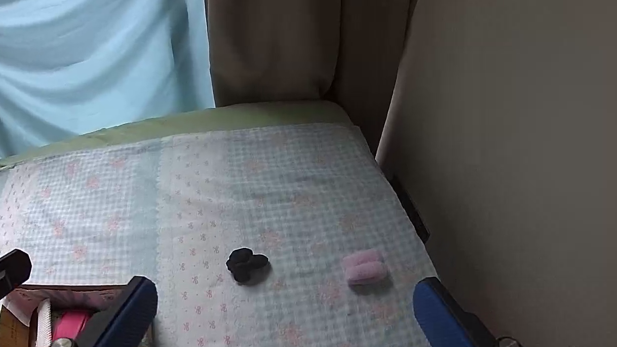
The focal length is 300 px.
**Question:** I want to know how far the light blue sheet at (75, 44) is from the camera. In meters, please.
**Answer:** Close to 0.767 m.

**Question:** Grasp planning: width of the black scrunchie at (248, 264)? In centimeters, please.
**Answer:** About 6.0 cm across.

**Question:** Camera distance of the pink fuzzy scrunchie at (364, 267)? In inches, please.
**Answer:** 20.3 in from the camera.

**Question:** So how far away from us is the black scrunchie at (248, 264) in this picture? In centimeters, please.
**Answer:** That's 53.9 cm.

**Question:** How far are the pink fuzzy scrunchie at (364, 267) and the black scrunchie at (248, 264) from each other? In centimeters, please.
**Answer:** It's about 20.9 cm.

